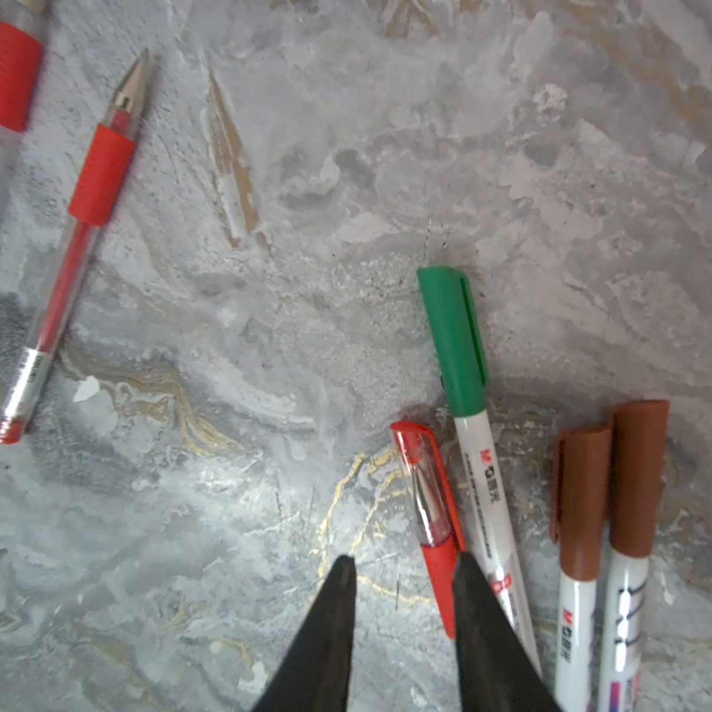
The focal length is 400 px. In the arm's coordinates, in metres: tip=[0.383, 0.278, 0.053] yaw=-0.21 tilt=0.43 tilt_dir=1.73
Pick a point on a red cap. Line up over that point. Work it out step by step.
Red cap: at (425, 487)
Spot straight below the gripper: (415, 514)
Offset right in the picture ≈ 0.003 m
Offset up in the picture ≈ 0.009 m
Picture right, in the arm's axes = (cos(yaw), sin(yaw)) = (cos(-0.21), sin(-0.21)) = (0.978, -0.208)
Picture up, in the arm's axes = (-sin(yaw), cos(yaw)) = (0.208, 0.978)
Move = offset right × picture right + offset up × picture up = 0.003 × (0.978, -0.208) + 0.009 × (0.208, 0.978) = (0.005, 0.008) m
New position = tip + move = (0.383, 0.278) + (0.005, 0.008) = (0.388, 0.286) m
Distance to move = √(0.005² + 0.008²) = 0.009 m
Already lined up (within 0.02 m)? 0.009 < 0.02, so yes
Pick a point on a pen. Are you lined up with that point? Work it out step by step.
Pen: at (438, 570)
Spot straight below the gripper: (415, 514)
Offset right in the picture ≈ 0.008 m
Offset up in the picture ≈ -0.016 m
Picture right, in the arm's axes = (cos(yaw), sin(yaw)) = (cos(-0.21), sin(-0.21)) = (0.978, -0.208)
Picture up, in the arm's axes = (-sin(yaw), cos(yaw)) = (0.208, 0.978)
Move = offset right × picture right + offset up × picture up = 0.008 × (0.978, -0.208) + (-0.016) × (0.208, 0.978) = (0.004, -0.017) m
New position = tip + move = (0.383, 0.278) + (0.004, -0.017) = (0.387, 0.261) m
Distance to move = √(0.004² + (-0.017)²) = 0.017 m
Lined up (within 0.02 m)? 0.017 < 0.02, so yes
